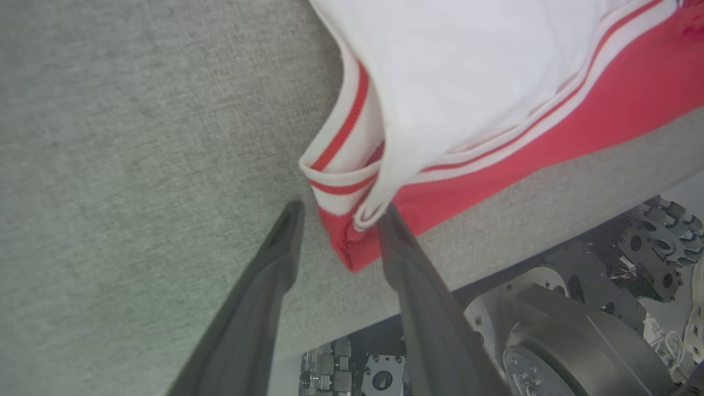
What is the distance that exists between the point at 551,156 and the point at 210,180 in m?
0.15

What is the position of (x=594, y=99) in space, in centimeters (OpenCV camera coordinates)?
(11.1, -4.1, 12.1)

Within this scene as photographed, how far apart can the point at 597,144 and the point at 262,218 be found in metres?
0.17

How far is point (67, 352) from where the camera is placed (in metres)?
0.10

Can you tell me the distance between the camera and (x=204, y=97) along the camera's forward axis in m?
0.09

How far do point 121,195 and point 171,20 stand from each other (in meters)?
0.06

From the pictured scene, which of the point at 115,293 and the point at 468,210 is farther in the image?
the point at 468,210

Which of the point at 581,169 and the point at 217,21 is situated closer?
the point at 217,21

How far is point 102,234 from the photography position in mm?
92

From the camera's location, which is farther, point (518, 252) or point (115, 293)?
point (518, 252)

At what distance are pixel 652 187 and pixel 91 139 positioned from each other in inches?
11.26

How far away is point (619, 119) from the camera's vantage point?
13.0 cm

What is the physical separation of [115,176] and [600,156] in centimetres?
22.4

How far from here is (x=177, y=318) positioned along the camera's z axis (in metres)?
0.10

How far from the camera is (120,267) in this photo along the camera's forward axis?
96 millimetres

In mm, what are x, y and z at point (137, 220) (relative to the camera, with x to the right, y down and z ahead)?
(-77, 12, 94)

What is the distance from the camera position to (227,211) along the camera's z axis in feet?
0.33

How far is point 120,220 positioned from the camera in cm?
9.3

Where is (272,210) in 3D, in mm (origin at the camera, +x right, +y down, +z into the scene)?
(-31, 9, 103)

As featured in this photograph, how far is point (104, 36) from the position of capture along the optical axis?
8.3 cm

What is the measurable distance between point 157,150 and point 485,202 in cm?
14.1
